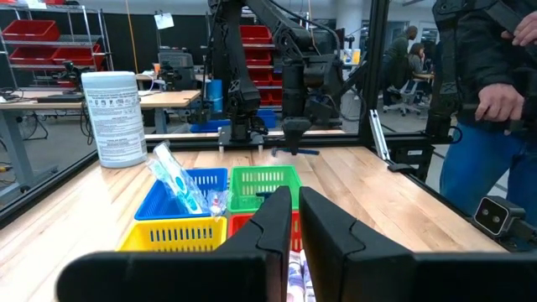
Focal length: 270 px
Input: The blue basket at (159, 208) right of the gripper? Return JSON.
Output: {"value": false}
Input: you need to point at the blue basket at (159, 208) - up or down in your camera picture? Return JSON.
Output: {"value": "down"}
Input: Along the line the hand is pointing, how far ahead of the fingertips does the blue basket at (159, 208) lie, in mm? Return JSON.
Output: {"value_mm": 242}
